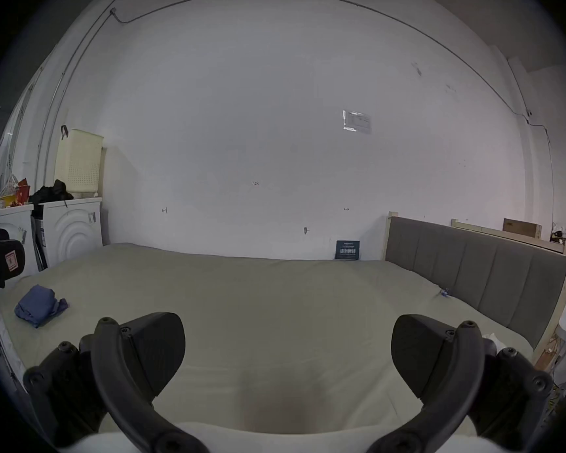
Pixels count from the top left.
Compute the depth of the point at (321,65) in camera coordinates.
It's 103.4 centimetres away.
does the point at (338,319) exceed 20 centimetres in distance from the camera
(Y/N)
Y
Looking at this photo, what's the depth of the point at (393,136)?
The camera is 114.0 centimetres from the point at (393,136).
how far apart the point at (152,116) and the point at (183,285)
roughly 125.6 centimetres
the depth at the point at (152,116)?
102.1 centimetres or so.
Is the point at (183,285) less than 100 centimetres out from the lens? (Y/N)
Y
